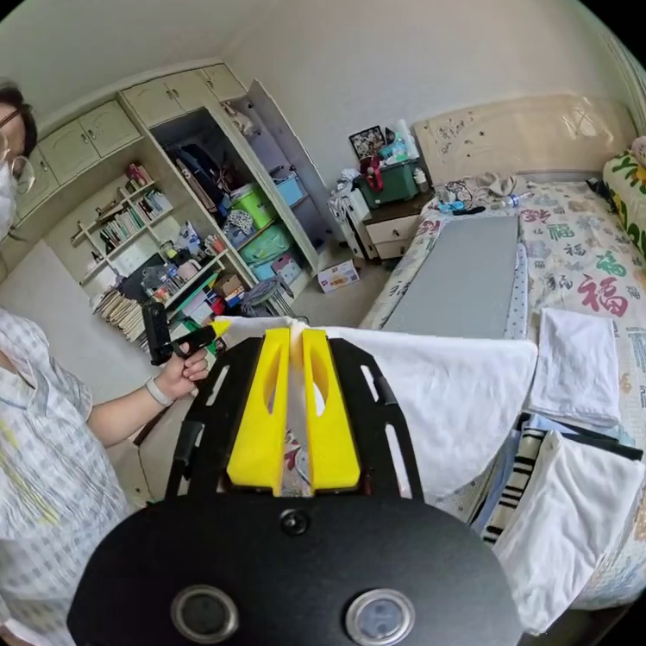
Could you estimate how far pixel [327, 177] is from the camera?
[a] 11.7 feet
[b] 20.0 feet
a
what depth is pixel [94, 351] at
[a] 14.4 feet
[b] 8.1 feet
b
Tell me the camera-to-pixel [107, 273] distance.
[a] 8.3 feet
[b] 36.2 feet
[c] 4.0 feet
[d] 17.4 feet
a
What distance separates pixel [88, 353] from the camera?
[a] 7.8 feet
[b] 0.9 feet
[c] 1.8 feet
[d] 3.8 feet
a
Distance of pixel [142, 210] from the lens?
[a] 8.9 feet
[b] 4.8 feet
a
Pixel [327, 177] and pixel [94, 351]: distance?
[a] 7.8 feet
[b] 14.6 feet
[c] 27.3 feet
b
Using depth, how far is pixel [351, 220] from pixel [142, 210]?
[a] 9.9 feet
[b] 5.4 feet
a
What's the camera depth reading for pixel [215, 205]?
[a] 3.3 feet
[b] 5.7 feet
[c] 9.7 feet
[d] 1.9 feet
c
